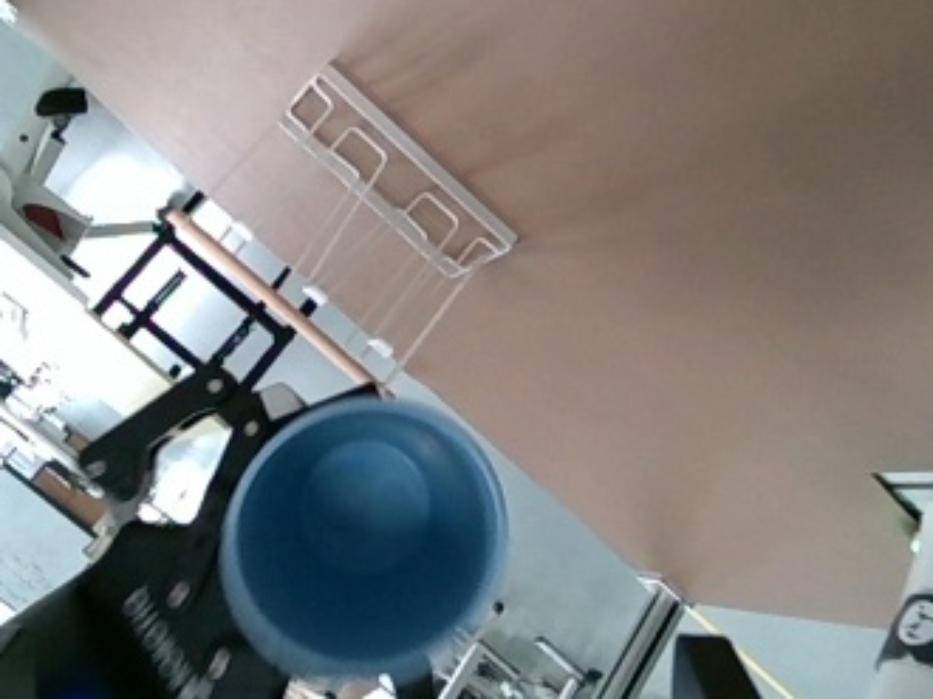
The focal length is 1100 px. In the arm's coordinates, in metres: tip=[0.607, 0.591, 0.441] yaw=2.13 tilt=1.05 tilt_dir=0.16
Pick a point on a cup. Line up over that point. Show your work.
Cup: at (366, 536)
Going straight down, the gripper lands: above the picture
Gap right in the picture ~ -0.035 m
Gap up in the picture ~ -0.117 m
Picture right, in the arm's axes = (cos(yaw), sin(yaw)) = (cos(2.13), sin(2.13)) = (-0.531, 0.848)
Picture up, in the arm's axes = (-sin(yaw), cos(yaw)) = (-0.848, -0.531)
Move = gap right * picture right + gap up * picture up = -0.035 * (-0.531, 0.848) + (-0.117) * (-0.848, -0.531) = (0.118, 0.032) m
New position = tip + move = (0.607, 0.591) + (0.118, 0.032) = (0.725, 0.623) m
Distance to move = sqrt(0.118**2 + 0.032**2) = 0.122 m
Lined up to begin with (within 0.02 m)? 0.122 >= 0.02, so no
